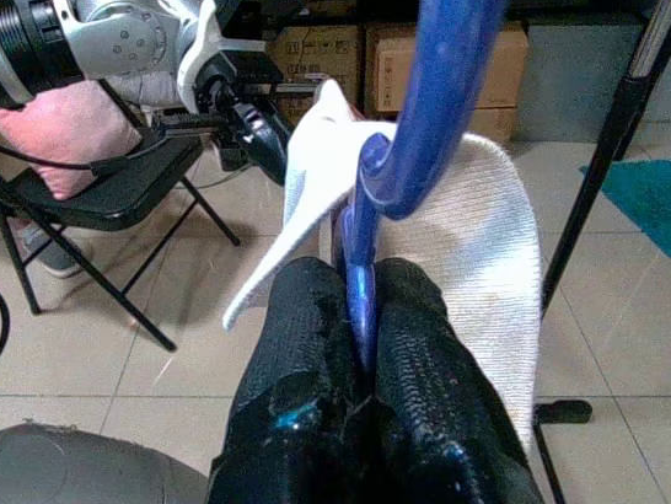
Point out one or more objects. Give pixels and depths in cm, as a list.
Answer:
- folding chair [108, 187]: 94.1 cm

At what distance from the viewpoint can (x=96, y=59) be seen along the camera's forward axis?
1.053ft

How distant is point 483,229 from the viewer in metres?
0.110

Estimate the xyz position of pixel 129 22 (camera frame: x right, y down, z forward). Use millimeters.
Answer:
(-135, -150, 312)

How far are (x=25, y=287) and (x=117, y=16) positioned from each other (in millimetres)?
1053

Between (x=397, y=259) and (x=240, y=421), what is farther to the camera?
(x=397, y=259)

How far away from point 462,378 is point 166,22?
0.339 m

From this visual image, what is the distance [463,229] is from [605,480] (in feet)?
3.265

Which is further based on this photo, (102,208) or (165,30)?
(102,208)

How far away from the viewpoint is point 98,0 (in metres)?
0.304

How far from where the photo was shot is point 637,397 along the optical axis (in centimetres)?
98.1

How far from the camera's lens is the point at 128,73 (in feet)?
1.121

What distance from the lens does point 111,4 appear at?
30.3 cm

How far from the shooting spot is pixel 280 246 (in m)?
0.111

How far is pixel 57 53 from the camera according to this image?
310 mm

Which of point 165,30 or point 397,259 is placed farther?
point 165,30

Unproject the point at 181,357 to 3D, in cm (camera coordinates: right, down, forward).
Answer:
(-33.3, 22.6, 105.5)

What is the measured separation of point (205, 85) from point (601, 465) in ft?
3.153
